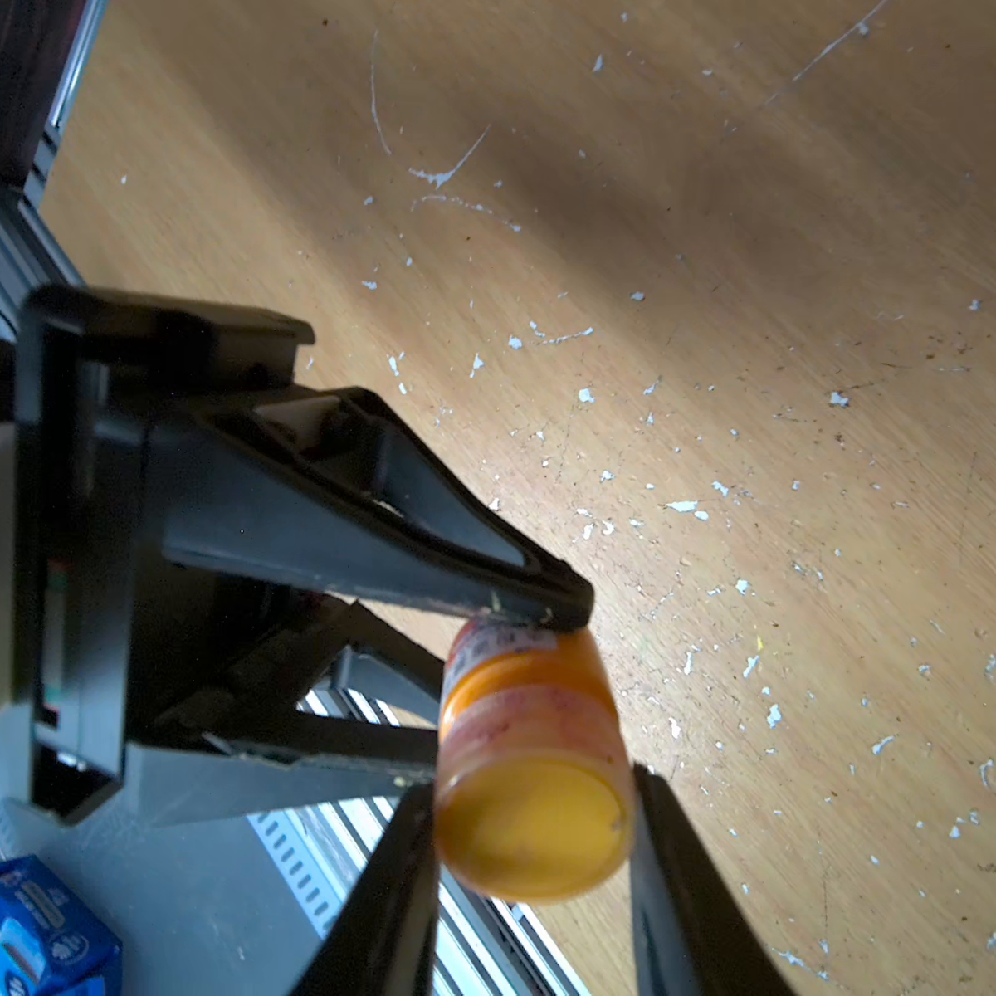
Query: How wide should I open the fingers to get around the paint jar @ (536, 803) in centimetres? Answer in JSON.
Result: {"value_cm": 2.9}
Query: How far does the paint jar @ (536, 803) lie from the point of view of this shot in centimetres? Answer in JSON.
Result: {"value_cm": 7.9}
